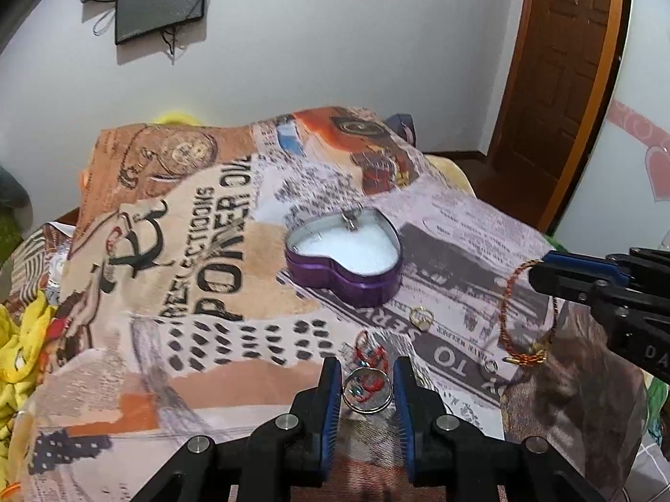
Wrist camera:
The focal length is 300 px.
The real width of the purple heart-shaped tin is roughly 9.4 centimetres.
From where the picture was taken, the purple heart-shaped tin is about 22.3 centimetres away.
The range from the camera to the wooden door is 117.5 centimetres.
